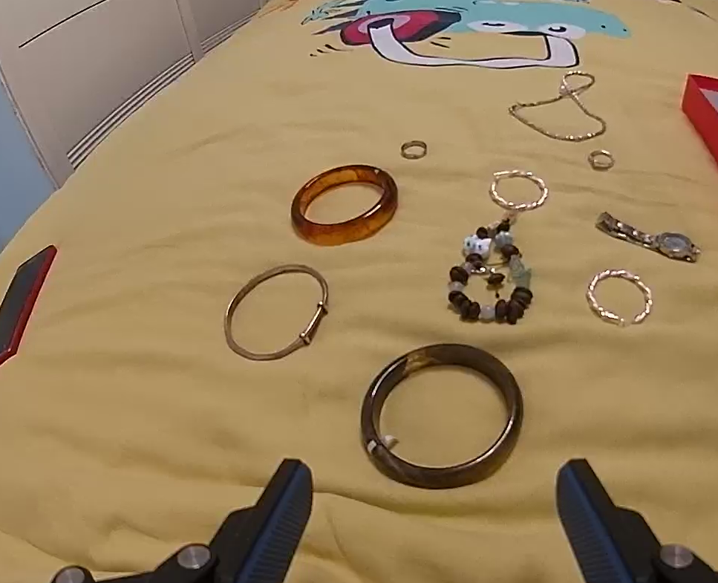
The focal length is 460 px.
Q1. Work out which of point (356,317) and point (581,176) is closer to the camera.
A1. Point (356,317)

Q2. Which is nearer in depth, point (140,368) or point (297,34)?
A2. Point (140,368)

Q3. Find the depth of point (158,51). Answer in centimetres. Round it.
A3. 113 cm

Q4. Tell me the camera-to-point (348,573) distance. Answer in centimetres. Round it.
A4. 16 cm

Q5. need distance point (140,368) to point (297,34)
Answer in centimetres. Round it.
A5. 68 cm

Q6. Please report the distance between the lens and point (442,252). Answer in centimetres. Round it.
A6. 27 cm

